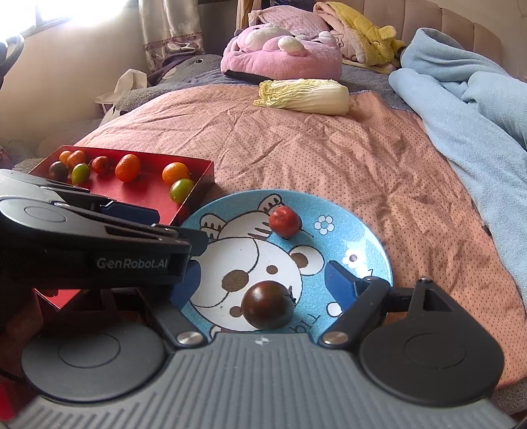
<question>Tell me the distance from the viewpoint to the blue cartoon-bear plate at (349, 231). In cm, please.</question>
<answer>The depth is 25.0 cm.</answer>
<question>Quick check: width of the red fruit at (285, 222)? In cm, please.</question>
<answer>3.4 cm</answer>
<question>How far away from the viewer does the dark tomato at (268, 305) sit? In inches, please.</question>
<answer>6.6 in from the camera.</answer>
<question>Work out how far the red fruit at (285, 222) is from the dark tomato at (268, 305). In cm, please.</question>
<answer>I get 9.9 cm.</answer>
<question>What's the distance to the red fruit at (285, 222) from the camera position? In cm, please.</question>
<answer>24.7 cm, roughly.</answer>
